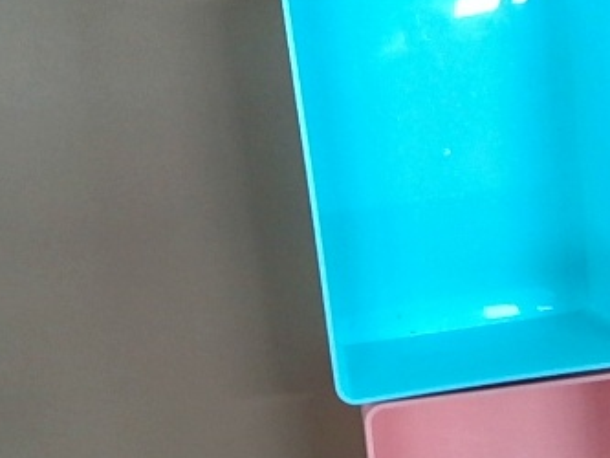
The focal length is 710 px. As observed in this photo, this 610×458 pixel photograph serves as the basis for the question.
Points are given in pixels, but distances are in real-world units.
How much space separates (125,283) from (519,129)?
1.135 feet

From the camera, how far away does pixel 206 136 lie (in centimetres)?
57.1

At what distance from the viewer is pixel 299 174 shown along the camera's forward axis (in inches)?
22.93

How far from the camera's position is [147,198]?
575 mm

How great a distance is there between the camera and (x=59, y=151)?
563mm

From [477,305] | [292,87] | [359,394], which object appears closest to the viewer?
[359,394]

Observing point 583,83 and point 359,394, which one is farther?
point 583,83

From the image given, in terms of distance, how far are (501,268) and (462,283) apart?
0.03m

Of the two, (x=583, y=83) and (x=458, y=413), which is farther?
(x=458, y=413)

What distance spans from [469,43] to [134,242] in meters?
0.31

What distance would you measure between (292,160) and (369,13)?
13.0 cm

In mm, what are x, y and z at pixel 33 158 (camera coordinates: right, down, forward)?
(-221, -58, 562)

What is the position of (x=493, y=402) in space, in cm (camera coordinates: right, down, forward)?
(15.9, 14.8, 61.6)

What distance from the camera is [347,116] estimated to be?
1.899ft

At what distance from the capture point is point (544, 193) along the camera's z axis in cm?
60.0

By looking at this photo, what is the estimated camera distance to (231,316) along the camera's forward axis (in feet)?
1.95

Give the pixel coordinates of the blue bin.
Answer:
(319, 204)

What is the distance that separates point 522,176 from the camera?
597mm
